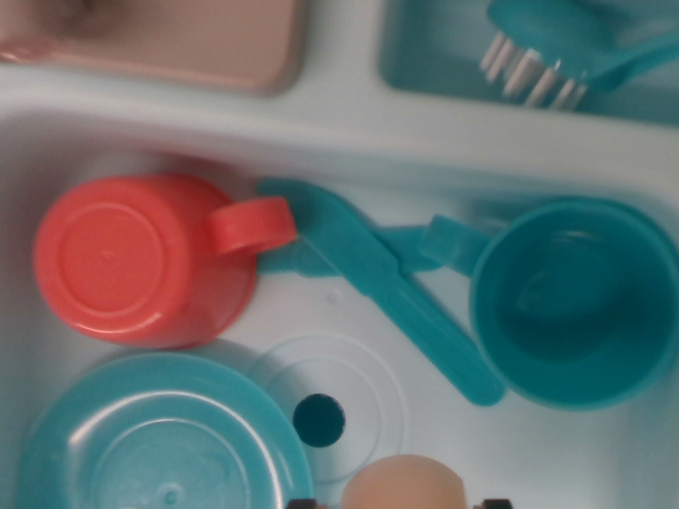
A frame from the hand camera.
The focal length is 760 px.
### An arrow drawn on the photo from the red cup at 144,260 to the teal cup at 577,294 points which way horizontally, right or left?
Right

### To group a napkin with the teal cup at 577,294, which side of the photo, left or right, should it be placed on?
Right

